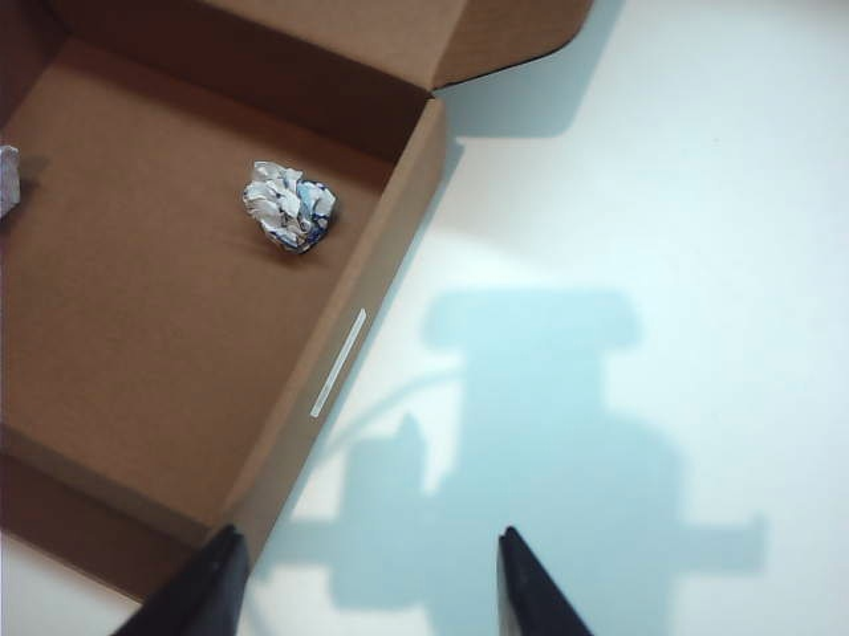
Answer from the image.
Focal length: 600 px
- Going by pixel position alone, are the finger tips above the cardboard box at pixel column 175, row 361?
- No
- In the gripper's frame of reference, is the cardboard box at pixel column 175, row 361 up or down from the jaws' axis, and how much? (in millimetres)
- Down by 68 millimetres
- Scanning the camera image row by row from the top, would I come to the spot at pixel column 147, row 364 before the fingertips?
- Yes
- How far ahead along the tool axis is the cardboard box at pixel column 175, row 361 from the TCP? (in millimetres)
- 143 millimetres
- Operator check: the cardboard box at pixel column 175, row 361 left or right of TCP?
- Left
